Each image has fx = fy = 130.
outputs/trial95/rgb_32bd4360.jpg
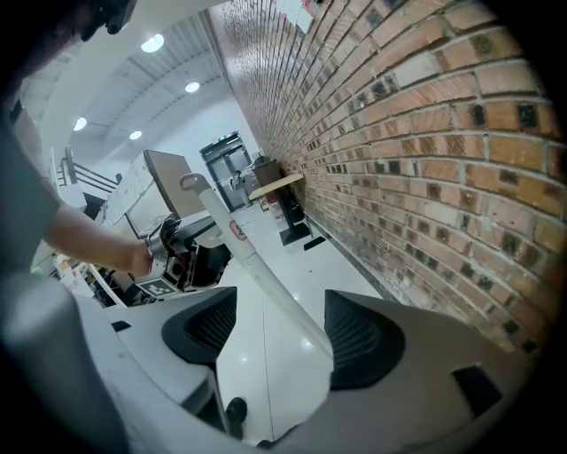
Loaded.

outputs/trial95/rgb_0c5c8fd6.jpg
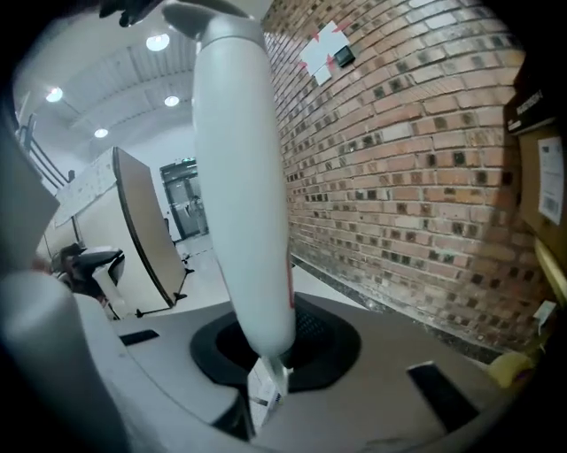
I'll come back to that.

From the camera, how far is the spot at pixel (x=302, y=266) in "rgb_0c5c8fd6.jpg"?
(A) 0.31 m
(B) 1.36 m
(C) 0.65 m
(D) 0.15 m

B

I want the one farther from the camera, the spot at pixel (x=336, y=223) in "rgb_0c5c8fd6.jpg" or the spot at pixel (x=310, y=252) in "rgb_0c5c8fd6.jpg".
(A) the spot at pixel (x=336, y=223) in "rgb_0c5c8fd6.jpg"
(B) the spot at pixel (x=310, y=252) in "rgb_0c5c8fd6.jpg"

B

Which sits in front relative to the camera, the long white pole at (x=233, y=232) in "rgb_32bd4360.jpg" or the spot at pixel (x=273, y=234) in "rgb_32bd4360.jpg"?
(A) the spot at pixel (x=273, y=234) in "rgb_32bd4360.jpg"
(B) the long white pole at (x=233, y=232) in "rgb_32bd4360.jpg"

B

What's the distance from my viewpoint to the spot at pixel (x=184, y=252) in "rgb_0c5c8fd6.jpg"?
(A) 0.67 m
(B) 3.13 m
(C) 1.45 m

B

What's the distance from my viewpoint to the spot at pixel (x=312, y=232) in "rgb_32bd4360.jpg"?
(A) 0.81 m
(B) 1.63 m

B

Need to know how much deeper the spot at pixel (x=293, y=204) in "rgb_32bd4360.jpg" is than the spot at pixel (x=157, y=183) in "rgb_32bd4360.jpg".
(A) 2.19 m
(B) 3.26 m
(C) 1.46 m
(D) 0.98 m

D

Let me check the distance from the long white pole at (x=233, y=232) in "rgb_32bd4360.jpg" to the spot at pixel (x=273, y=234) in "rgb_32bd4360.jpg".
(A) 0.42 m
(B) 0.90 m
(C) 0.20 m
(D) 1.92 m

D

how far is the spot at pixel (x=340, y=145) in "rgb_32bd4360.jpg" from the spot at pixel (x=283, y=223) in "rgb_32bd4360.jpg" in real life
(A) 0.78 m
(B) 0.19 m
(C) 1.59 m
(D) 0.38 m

C

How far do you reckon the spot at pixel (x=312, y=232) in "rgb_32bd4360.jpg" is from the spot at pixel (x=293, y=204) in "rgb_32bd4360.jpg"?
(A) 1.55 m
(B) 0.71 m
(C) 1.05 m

B

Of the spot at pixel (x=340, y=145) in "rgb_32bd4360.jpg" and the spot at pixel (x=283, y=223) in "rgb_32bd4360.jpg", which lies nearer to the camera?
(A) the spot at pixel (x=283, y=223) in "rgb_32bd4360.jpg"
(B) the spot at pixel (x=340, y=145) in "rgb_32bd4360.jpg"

B

